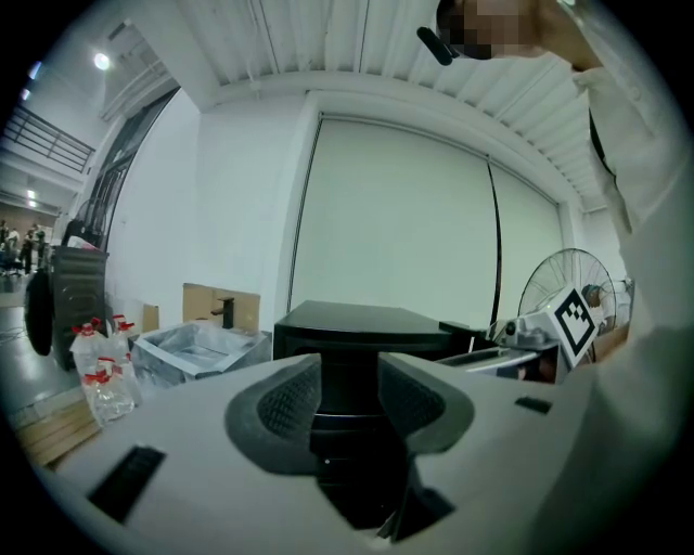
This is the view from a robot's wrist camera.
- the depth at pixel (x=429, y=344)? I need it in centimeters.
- From the viewpoint of this photo, pixel (x=429, y=344) is 27.2 cm away.
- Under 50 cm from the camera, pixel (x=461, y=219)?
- nope
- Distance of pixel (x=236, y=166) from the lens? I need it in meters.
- From the viewpoint of this photo, pixel (x=236, y=166) is 0.885 m away.
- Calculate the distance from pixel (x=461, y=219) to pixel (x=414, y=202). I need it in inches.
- Taking depth into account, pixel (x=461, y=219) and pixel (x=414, y=202) are 17.3 in apart.
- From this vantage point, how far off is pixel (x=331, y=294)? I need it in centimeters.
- The distance between the lens and pixel (x=331, y=294) is 108.2 cm.
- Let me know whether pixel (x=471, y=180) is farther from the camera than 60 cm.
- yep
